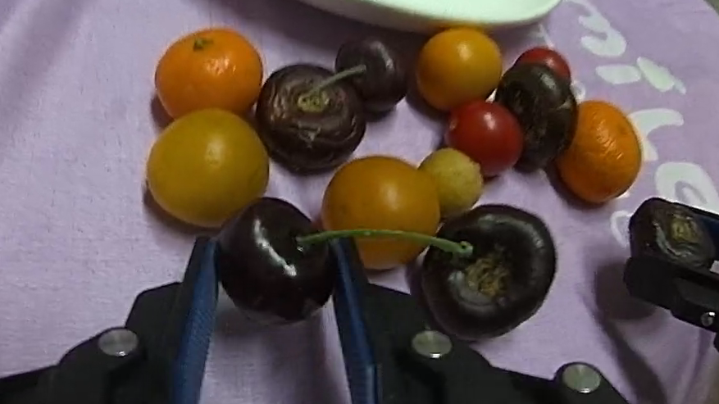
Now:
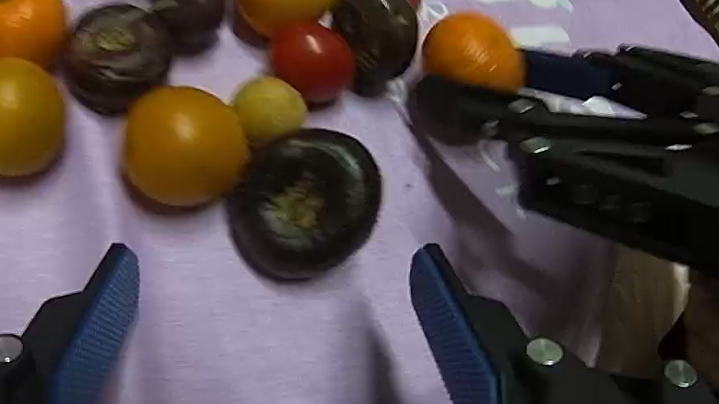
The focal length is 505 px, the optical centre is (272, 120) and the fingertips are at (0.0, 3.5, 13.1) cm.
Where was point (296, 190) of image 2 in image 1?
[486, 260]
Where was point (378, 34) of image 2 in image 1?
[546, 117]
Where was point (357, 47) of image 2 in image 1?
[527, 127]
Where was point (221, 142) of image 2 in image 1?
[423, 212]
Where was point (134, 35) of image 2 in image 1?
[331, 99]
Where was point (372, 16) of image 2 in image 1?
[543, 101]
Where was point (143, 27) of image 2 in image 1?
[339, 92]
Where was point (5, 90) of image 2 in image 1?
[212, 142]
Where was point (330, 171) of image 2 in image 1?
[519, 246]
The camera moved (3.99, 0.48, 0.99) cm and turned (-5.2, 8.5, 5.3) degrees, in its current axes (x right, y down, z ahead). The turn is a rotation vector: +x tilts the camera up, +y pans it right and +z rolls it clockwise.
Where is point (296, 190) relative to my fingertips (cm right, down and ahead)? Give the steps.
Match in image 1: (486, 260)
Lens distortion: too large to triangulate
Depth ≈ 14.1 cm
Right of the camera = (x - centre x) · depth / focal length = (296 - 272) · 14.1 / 505 = 0.7 cm
Down from the camera = (y - centre y) · depth / focal length = (190 - 120) · 14.1 / 505 = 2.0 cm
Offset = (right, down, depth) - fingertips = (0.7, 2.0, 14.1) - (0.0, 3.5, 13.1) = (0.7, -1.5, 1.0) cm
Is that point where the fingertips would close? maybe
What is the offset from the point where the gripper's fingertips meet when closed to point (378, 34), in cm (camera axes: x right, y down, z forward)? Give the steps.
Match in image 1: (546, 117)
Lens distortion: too large to triangulate
Depth ≈ 18.0 cm
Right of the camera = (x - centre x) · depth / focal length = (378 - 272) · 18.0 / 505 = 3.8 cm
Down from the camera = (y - centre y) · depth / focal length = (34 - 120) · 18.0 / 505 = -3.1 cm
Offset = (right, down, depth) - fingertips = (3.8, -3.1, 18.0) - (0.0, 3.5, 13.1) = (3.8, -6.6, 4.9) cm
Is that point where the fingertips would close? no
